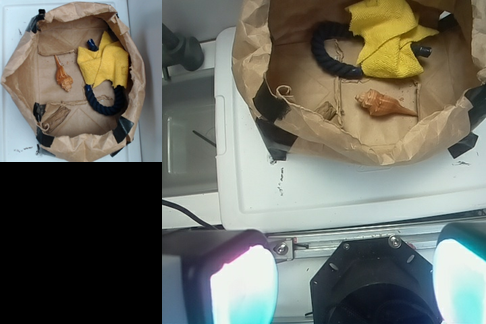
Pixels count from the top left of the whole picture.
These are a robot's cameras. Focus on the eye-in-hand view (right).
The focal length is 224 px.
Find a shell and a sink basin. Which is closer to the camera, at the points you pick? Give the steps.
Shell: pixel (384, 103), depth ≈ 26.4 cm
Sink basin: pixel (182, 135), depth ≈ 37.2 cm
Compare the depths: 26.4 < 37.2
Closer: shell
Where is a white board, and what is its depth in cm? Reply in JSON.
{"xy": [378, 189], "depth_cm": 27.9}
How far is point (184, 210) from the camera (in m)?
0.306
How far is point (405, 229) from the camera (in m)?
0.270
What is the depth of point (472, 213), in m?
0.274
